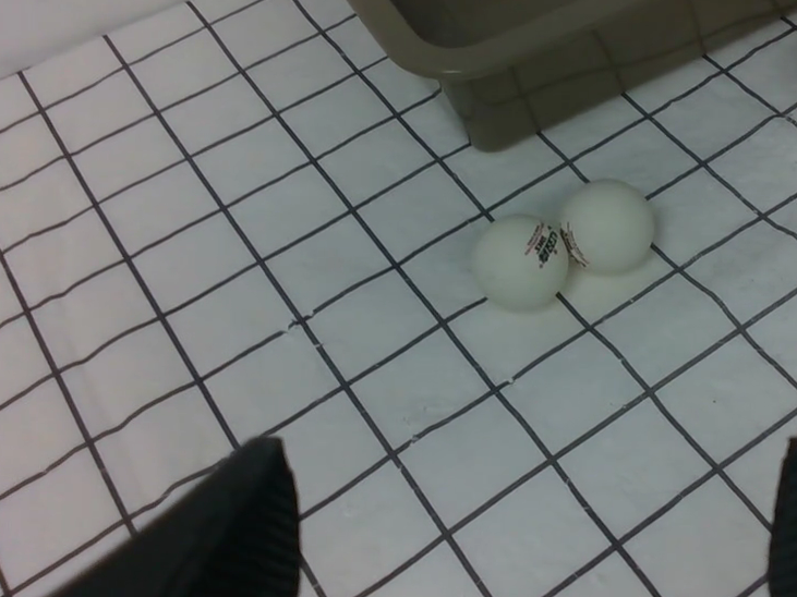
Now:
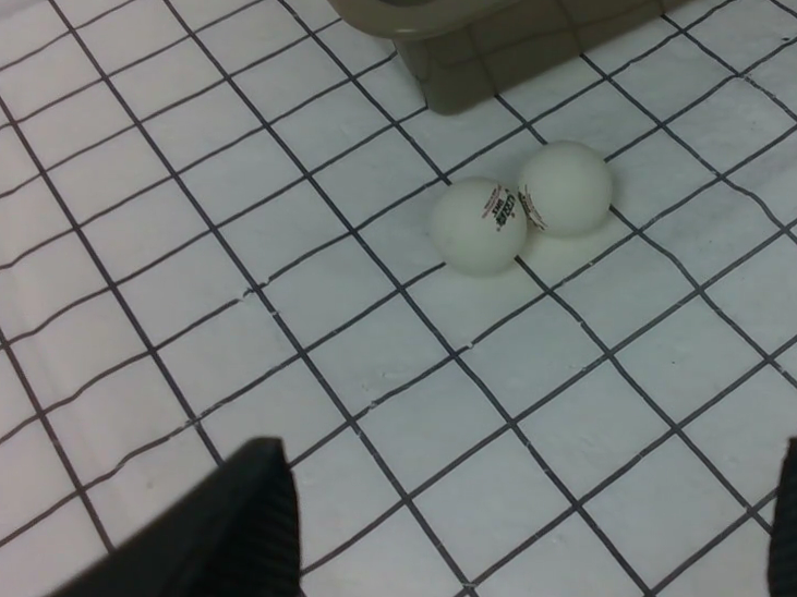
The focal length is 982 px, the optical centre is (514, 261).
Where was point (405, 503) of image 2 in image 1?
[444, 539]
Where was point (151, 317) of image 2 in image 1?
[198, 348]
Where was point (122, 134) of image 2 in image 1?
[173, 168]
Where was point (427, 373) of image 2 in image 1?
[468, 407]
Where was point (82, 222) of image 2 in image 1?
[132, 254]
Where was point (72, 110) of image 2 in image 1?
[124, 144]
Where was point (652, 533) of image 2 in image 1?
[693, 574]
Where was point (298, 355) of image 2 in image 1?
[341, 388]
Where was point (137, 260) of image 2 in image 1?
[186, 292]
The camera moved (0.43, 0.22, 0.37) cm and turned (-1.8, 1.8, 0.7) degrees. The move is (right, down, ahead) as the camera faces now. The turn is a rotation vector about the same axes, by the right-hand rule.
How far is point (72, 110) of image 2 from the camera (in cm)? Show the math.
In image 1: (124, 144)
Lens distortion: small
Corrected for the turn = (124, 144) rotated by (1.8, -1.8, -0.7) degrees = (84, 116)
Disparity in x = 84 - 72 = 12 px
Pixels from centre = 84 - 514 = -430 px
Depth = (focal length * move right - pixels from centre * move ahead) / disparity = (982 * 0.43 - (-430) * 0.37) / 12 = (422.26 - (-159.1)) / 12 = 581.36 / 12 = 48.4 cm
